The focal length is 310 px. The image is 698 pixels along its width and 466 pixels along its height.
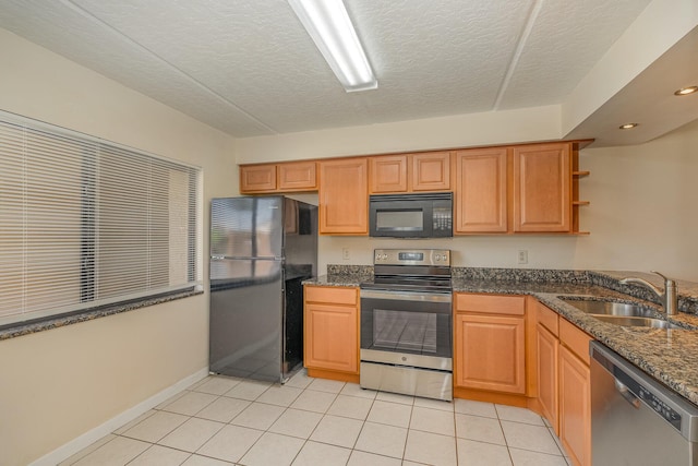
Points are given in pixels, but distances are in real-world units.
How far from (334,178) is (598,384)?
2455mm

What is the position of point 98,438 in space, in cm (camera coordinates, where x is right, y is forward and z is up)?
(-163, 201, -134)

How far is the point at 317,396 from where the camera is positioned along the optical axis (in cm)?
255

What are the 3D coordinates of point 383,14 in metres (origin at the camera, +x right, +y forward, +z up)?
(0.17, 1.50, 1.06)

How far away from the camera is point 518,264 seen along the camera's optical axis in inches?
112

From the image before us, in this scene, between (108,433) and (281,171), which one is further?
(281,171)

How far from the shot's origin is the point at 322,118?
2.82 metres

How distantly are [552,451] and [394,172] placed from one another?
7.59 ft

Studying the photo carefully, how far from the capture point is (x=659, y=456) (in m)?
1.01

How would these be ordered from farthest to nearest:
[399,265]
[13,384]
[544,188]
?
[399,265], [544,188], [13,384]

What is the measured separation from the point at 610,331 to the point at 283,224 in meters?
2.28

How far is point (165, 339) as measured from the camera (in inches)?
99.0

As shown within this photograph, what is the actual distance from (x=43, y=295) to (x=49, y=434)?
0.80m

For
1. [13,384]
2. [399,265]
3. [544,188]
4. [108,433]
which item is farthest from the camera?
[399,265]

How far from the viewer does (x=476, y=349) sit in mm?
2438

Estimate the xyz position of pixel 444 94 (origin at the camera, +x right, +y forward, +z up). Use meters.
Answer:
(0.72, 2.34, 1.05)

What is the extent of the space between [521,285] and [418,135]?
5.21 ft

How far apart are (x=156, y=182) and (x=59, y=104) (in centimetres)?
77

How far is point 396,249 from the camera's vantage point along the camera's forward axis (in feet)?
10.2

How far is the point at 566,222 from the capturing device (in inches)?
99.2

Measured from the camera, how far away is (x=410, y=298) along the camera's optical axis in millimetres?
2543

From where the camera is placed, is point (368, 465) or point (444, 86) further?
point (444, 86)

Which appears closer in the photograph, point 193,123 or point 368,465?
point 368,465
